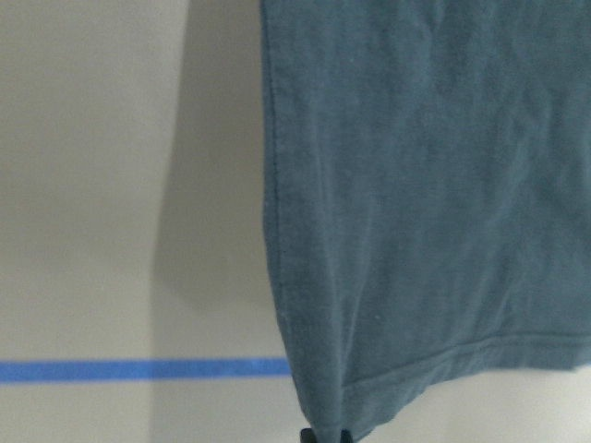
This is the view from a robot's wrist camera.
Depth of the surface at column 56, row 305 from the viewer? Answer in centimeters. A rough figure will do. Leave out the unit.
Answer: 16
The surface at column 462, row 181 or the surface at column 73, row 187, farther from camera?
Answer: surface at column 462, row 181
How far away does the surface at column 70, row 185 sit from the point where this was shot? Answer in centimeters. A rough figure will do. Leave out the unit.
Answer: 16
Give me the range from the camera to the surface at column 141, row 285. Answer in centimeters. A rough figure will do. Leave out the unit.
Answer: 17
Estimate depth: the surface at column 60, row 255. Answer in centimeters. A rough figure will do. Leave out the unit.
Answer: 16
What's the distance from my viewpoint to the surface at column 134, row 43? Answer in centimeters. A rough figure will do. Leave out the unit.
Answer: 15
